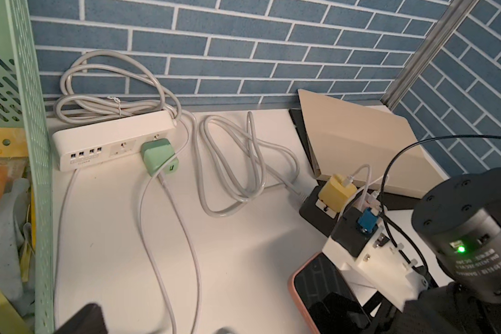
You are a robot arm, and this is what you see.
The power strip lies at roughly 400 millimetres from the camera.
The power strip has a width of 53 millimetres.
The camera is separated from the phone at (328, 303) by 335 millimetres.
